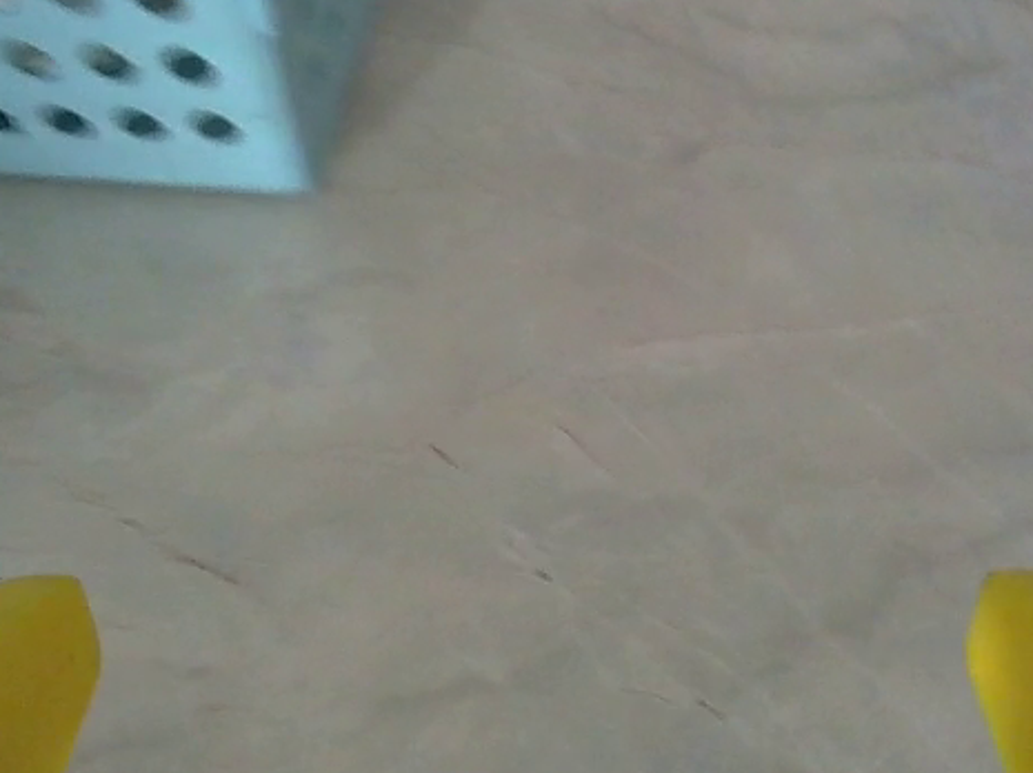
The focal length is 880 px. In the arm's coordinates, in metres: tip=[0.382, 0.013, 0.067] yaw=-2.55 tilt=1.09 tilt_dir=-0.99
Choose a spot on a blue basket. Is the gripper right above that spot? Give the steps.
Blue basket: pixel (45, 23)
Spot straight below the gripper: (521, 714)
Gap right in the image ≈ -0.079 m
Gap up in the image ≈ 0.095 m
Image right, in the arm's axes = (cos(yaw), sin(yaw)) = (cos(-2.55), sin(-2.55)) = (-0.830, -0.558)
Image up, in the arm's axes = (-sin(yaw), cos(yaw)) = (0.558, -0.830)
Move = gap right × image right + gap up × image up = -0.079 × (-0.830, -0.558) + 0.095 × (0.558, -0.830) = (0.119, -0.035) m
Goal = tip + move = (0.382, 0.013) + (0.119, -0.035) = (0.501, -0.022) m
Distance to move = √(0.119² + (-0.035)²) = 0.124 m
Lined up (within 0.02 m)? 0.124 ≥ 0.02, so no
